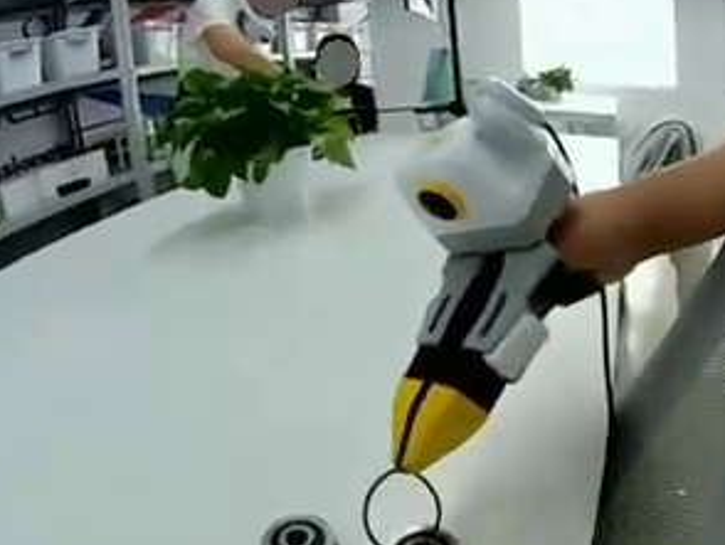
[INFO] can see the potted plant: yes
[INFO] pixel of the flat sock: not visible
